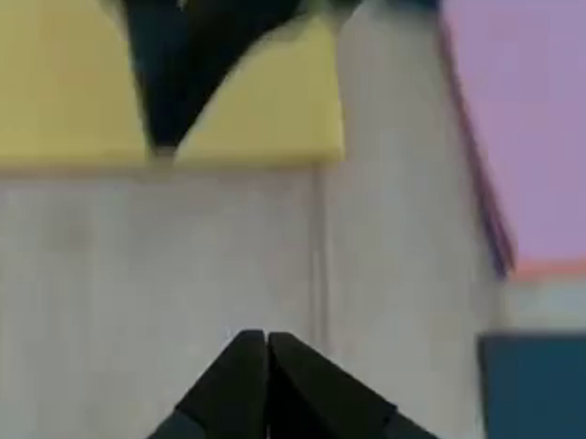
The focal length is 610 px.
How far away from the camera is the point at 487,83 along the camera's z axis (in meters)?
0.420

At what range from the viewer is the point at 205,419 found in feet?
0.221

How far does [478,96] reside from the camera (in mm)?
414

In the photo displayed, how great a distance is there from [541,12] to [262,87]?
219 millimetres

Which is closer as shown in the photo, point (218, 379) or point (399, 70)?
point (218, 379)

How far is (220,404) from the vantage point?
0.235 feet

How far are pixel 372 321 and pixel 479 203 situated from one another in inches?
4.23

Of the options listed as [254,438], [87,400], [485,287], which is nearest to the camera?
[254,438]

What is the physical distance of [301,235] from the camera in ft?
1.140

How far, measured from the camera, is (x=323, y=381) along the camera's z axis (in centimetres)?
8.1

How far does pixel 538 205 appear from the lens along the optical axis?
403mm

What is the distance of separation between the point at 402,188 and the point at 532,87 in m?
0.126

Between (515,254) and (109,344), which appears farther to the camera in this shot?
(515,254)

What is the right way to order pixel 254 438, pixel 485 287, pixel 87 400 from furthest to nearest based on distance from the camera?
pixel 485 287
pixel 87 400
pixel 254 438

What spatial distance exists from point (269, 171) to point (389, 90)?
101mm

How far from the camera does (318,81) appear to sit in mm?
380

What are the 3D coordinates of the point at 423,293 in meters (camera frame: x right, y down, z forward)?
(0.074, 0.043, 0.360)

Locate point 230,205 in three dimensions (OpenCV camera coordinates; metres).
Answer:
(-0.036, -0.008, 0.340)

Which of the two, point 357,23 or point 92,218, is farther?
point 357,23

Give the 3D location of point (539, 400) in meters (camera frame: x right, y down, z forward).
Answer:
(0.140, 0.105, 0.361)

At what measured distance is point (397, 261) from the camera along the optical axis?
0.361 meters

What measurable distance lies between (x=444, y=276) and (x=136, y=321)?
0.181 meters

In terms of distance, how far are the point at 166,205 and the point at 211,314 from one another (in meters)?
0.064
